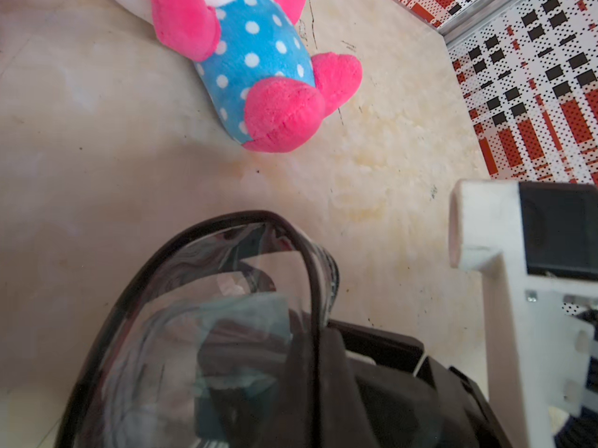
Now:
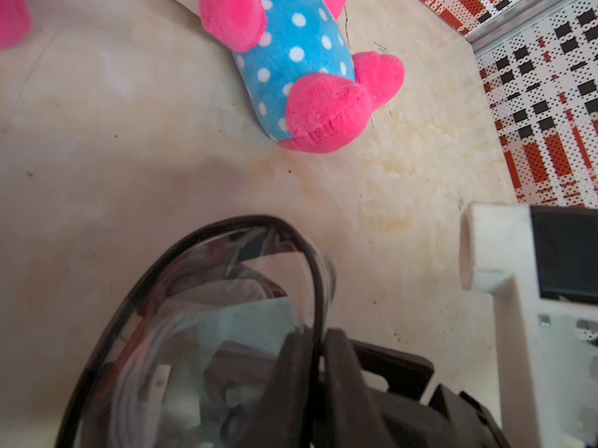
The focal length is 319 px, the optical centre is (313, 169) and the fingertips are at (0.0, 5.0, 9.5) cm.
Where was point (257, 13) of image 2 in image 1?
[210, 24]
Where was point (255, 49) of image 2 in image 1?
[212, 57]
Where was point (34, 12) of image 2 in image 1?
out of view
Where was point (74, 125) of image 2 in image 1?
[39, 140]
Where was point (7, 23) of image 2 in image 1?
out of view
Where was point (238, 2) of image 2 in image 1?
[189, 14]
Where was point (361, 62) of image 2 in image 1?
[319, 63]
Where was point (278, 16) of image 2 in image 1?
[231, 25]
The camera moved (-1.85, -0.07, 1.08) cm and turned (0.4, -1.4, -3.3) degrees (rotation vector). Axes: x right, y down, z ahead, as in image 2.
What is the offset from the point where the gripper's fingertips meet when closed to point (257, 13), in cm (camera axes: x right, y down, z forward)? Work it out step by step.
Match in image 1: (210, 24)
Lens distortion: small
With the camera's turn undone = (210, 24) rotated by (-0.4, 1.4, 3.3) degrees = (227, 22)
Parallax in x = 227 - 257 = -30 px
Pixels from centre = 227 - 313 = -86 px
Depth = (focal length · move right - pixels from centre · move ahead) / parallax = (319 · (-1.85) - (-86) · 1.08) / (-30) = (-590.15 - (-92.88)) / (-30) = -497.27 / (-30) = 16.6 cm
Right of the camera ≈ -2.9 cm
Down from the camera ≈ -7.6 cm
From the fingertips = (right, down, depth) - fingertips = (-2.9, -7.6, 16.6) - (0.0, 5.0, 9.5) = (-2.9, -12.6, 7.1) cm
Would closing now pinch that exact spot? no
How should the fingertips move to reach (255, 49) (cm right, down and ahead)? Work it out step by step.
Match in image 1: (212, 57)
Lens distortion: small
With the camera's turn undone = (212, 57) rotated by (-0.4, 1.4, 3.3) degrees = (227, 55)
Parallax in x = 227 - 255 = -28 px
Pixels from centre = 227 - 313 = -86 px
Depth = (focal length · move right - pixels from centre · move ahead) / parallax = (319 · (-1.85) - (-86) · 1.08) / (-28) = (-590.15 - (-92.88)) / (-28) = -497.27 / (-28) = 17.8 cm
Right of the camera ≈ -3.2 cm
Down from the camera ≈ -6.3 cm
From the fingertips = (right, down, depth) - fingertips = (-3.2, -6.3, 17.8) - (0.0, 5.0, 9.5) = (-3.2, -11.3, 8.3) cm
Would closing now pinch that exact spot? no
